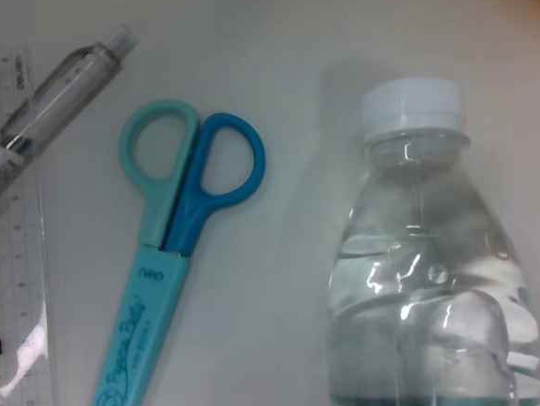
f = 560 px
Question: Find the distance between the point at <79, 146> and the camera. Answer in a sentence.
Answer: The range from the camera to the point at <79, 146> is 20.8 centimetres.

Question: What distance is the point at <406, 54> from the camera at? Answer in a sentence.
Answer: The point at <406, 54> has a depth from the camera of 21.0 centimetres.

Question: Please report the distance between the lens and the point at <5, 115>. Answer in a sentence.
Answer: As far as I can tell, the point at <5, 115> is 20.6 centimetres from the camera.

Question: Compute the norm of the vector from the point at <5, 115> to the point at <512, 190>. Answer in a sentence.
Answer: The direct distance between the point at <5, 115> and the point at <512, 190> works out to 18.3 centimetres.

